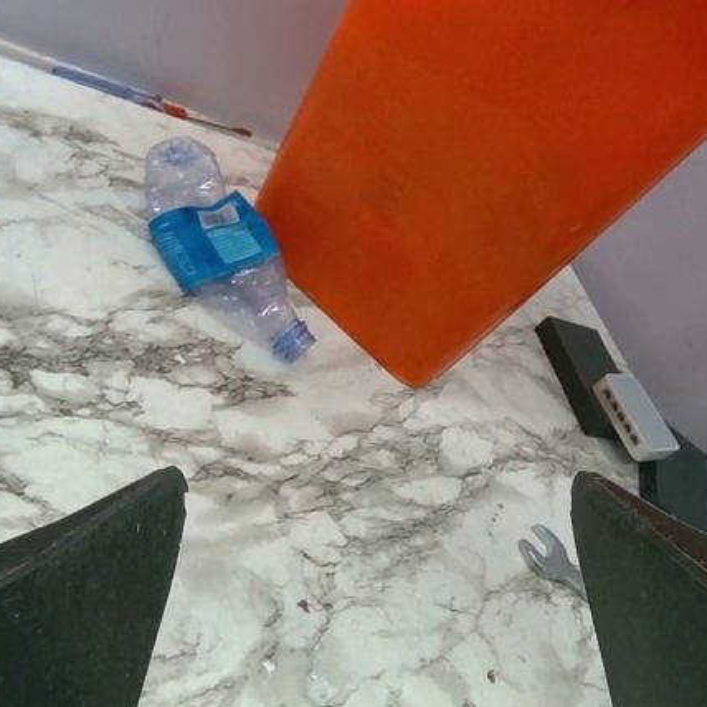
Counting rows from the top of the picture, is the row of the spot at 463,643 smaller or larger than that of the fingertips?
The row number is larger for the spot at 463,643.
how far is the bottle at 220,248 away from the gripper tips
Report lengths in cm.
42.5 centimetres, roughly.
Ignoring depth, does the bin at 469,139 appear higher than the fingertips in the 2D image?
Yes.
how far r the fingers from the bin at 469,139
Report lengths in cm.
That's about 37.2 centimetres.
